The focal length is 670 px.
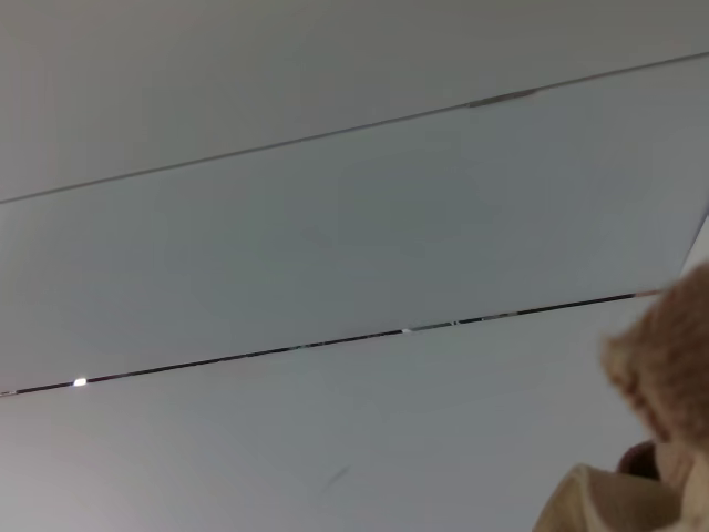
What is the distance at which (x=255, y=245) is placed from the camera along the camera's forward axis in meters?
0.650

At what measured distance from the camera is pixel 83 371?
88.0 cm

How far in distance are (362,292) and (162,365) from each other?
0.308 m

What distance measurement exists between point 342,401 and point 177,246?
0.995 ft

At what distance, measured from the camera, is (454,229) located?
2.144ft

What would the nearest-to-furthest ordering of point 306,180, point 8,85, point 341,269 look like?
point 8,85 → point 306,180 → point 341,269

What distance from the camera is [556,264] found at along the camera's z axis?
72.9 cm

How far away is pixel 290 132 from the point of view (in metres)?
0.511

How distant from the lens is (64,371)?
87.5cm

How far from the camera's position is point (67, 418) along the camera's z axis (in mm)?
878

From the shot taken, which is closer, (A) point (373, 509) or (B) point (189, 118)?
(B) point (189, 118)

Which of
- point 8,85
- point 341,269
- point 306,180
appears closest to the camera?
point 8,85

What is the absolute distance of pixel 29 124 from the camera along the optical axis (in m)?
0.484

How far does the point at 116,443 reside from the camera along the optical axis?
85.5 cm

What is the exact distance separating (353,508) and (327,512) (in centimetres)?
3.2

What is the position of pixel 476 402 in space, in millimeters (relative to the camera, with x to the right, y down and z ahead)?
(137, 162, 802)

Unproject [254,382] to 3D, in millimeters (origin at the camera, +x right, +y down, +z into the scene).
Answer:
(-137, 147, 853)

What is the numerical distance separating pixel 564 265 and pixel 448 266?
0.422 feet

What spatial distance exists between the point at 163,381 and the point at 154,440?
2.91 inches

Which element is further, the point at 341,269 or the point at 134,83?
the point at 341,269

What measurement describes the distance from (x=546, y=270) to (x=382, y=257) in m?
0.189

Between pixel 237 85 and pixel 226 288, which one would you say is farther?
pixel 226 288

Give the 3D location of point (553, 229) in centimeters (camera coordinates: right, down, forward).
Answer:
(18.9, -3.7, 66.6)
